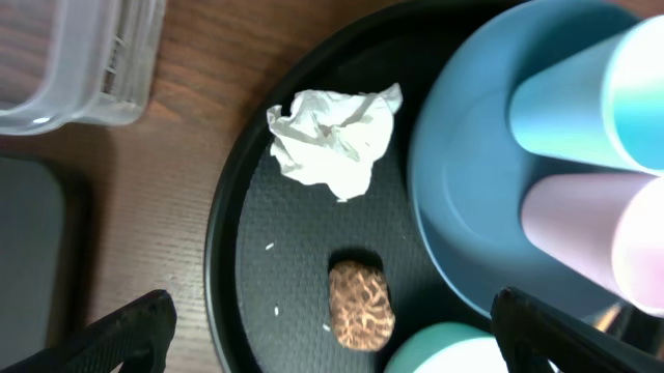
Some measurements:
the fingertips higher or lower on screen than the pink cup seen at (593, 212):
lower
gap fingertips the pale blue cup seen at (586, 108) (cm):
16.6
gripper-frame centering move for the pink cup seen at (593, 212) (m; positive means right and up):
[+0.145, -0.022]
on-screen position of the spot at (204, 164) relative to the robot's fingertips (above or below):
above
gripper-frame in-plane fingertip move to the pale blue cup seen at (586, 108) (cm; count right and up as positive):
[+12.9, +3.3]
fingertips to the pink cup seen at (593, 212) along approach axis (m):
0.089
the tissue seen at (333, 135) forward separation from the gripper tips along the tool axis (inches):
4.7
